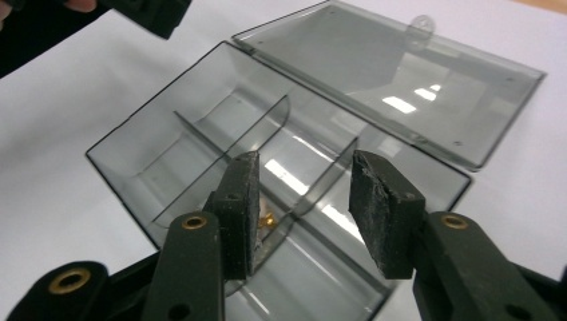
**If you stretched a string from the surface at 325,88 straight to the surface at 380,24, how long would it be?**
Straight line: 87 mm.

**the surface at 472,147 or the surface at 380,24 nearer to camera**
The surface at 472,147 is closest.

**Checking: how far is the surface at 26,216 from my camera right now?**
223 mm, roughly.

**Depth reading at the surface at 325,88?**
Around 229 mm.

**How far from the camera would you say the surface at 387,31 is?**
It's 250 mm away.

